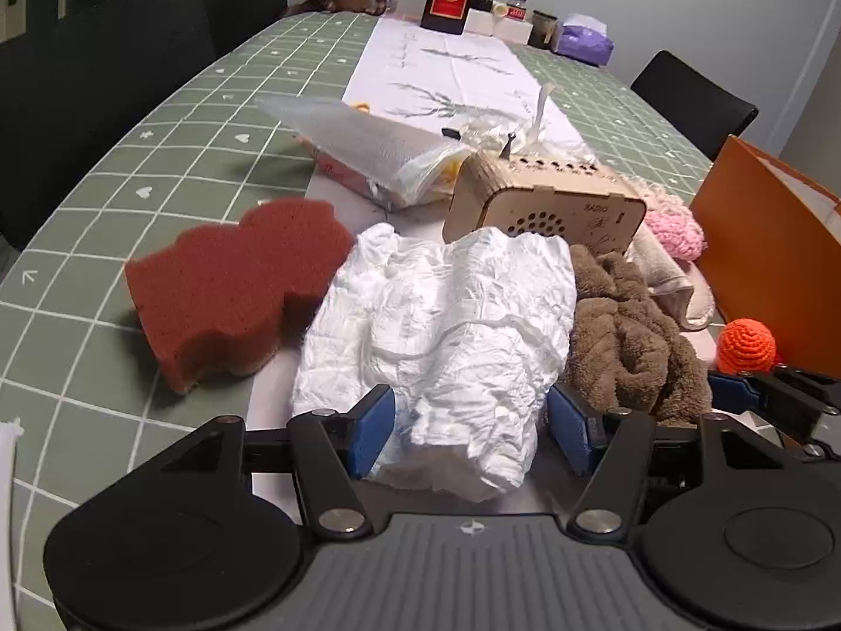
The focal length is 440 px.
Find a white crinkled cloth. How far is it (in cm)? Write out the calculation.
Position in the image: (464, 324)
Edges: (307, 332), (557, 376)
Apparent span = sqrt((557 - 307)^2 + (376 - 332)^2) = 254 px
Real span ≈ 9.5 cm
Depth = focal length * real span / apparent span = 440 * 9.5 / 254 = 16.5 cm
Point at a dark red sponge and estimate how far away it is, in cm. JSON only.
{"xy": [216, 300], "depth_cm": 16.4}
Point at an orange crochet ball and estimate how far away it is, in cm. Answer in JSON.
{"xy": [745, 343], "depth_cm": 23.5}
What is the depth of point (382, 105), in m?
0.440
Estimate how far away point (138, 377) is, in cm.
15.6
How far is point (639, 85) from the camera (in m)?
0.966
